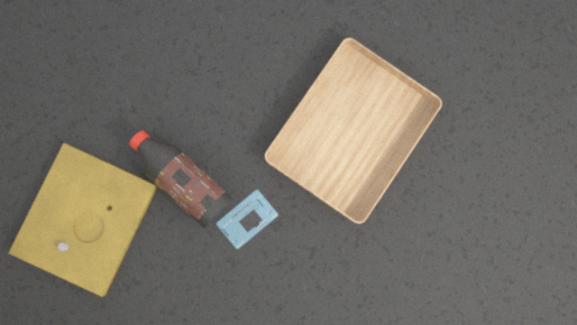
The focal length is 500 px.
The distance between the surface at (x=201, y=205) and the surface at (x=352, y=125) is 275 millimetres.
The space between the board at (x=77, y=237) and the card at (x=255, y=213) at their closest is 111 millimetres.
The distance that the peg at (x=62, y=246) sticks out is 9 millimetres.
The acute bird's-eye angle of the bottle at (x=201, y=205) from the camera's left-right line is 42 deg.
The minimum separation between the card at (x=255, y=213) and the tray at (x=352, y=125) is 44 millimetres.
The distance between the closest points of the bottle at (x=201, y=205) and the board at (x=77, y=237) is 8 millimetres.
